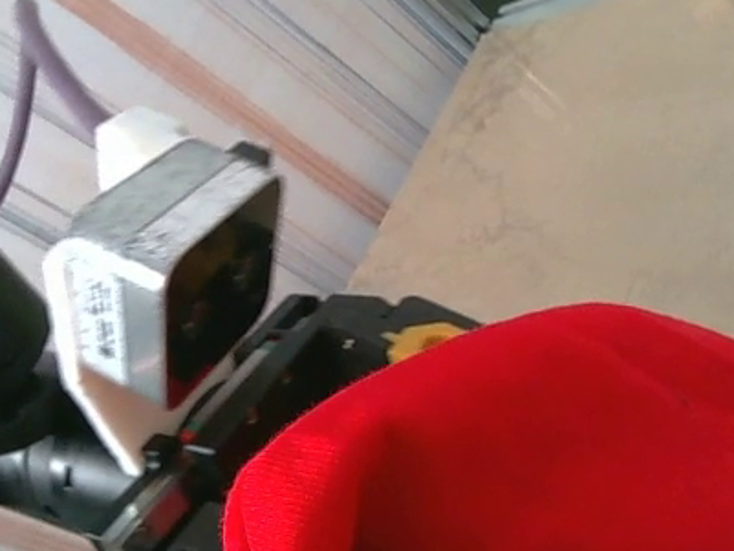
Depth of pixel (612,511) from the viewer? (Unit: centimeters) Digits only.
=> 10.2
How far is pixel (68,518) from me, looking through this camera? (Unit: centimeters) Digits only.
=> 20.0
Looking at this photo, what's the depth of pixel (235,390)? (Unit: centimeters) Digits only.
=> 18.6
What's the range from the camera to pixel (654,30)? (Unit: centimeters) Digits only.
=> 64.3
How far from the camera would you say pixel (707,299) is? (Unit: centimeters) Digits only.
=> 46.5
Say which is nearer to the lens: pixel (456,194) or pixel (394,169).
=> pixel (456,194)
